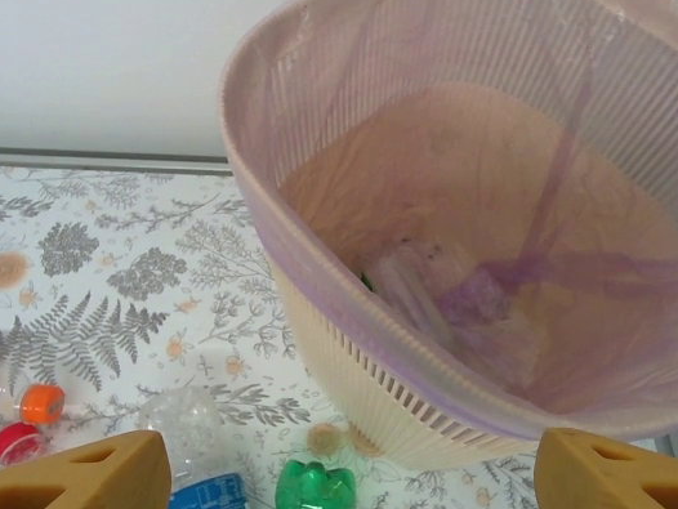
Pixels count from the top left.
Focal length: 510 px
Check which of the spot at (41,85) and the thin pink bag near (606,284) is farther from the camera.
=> The spot at (41,85)
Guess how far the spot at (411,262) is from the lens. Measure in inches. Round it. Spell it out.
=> Twenty inches
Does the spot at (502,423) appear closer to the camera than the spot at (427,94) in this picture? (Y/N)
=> Y
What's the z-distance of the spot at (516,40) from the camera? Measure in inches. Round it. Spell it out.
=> Thirteen inches
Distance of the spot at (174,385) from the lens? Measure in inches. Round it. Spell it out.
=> Eighteen inches
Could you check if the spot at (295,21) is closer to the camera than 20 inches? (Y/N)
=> Y
